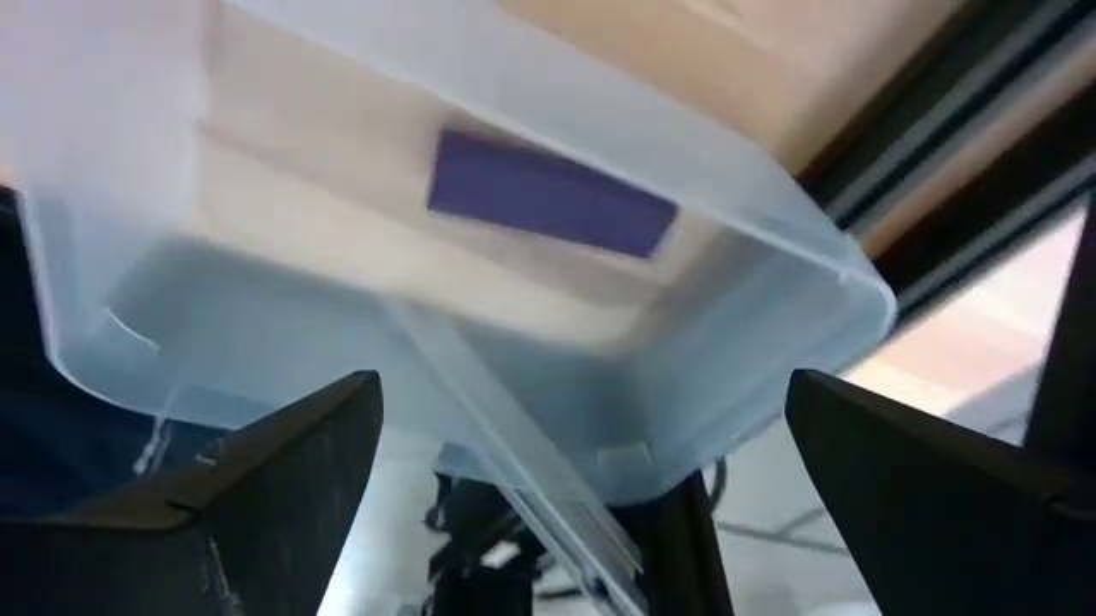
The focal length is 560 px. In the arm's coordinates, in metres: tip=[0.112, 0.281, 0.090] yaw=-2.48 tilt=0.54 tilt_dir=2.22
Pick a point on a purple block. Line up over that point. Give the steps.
Purple block: pixel (511, 187)
Where the gripper would land: (583, 128)
Gap right in the picture ≈ -0.022 m
Gap up in the picture ≈ -0.017 m
Picture right, in the arm's axes = (cos(yaw), sin(yaw)) = (cos(-2.48), sin(-2.48)) = (-0.789, -0.614)
Picture up, in the arm's axes = (-sin(yaw), cos(yaw)) = (0.614, -0.789)
Move = gap right * picture right + gap up * picture up = -0.022 * (-0.789, -0.614) + (-0.017) * (0.614, -0.789) = (0.007, 0.027) m
New position = tip + move = (0.112, 0.281) + (0.007, 0.027) = (0.119, 0.308) m
Distance to move = sqrt(0.007^2 + 0.027^2) = 0.028 m
Lined up already (within 0.02 m)? 0.028 >= 0.02, so no
